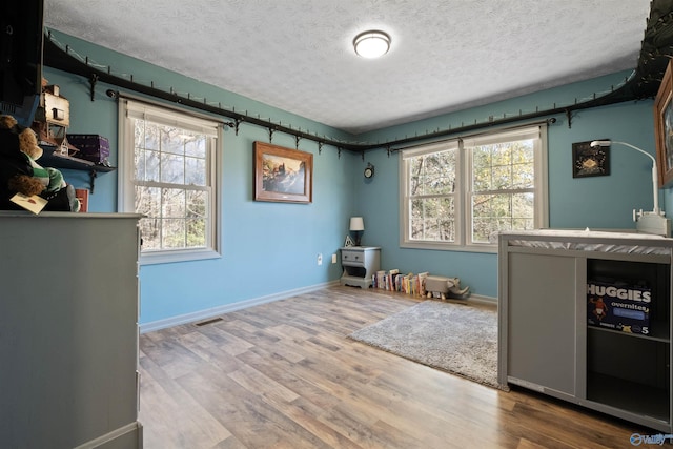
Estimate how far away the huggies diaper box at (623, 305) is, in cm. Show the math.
Edges: (587, 307), (651, 307)
True size: about 33.9 cm
Size in the image = 651 - 587 = 64 px
Focal length: about 290 px
Depth = focal length * true size / size in the image = 290 * 33.9 / 64 = 153.6 cm
